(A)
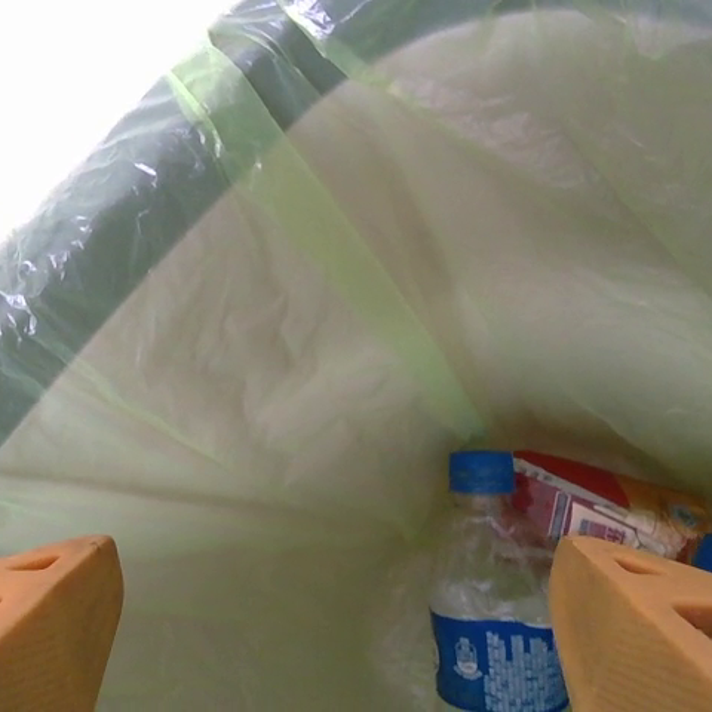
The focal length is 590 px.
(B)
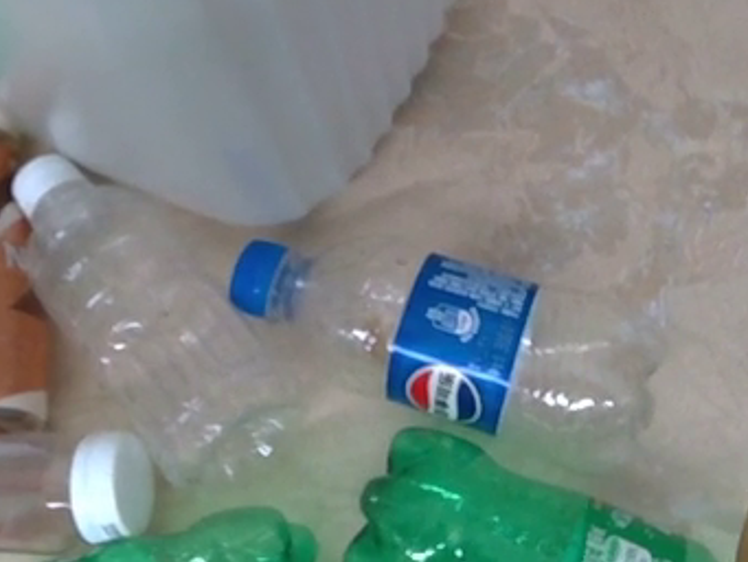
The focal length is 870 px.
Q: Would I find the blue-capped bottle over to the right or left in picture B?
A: Right
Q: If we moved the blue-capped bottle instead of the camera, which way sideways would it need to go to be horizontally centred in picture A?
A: Left
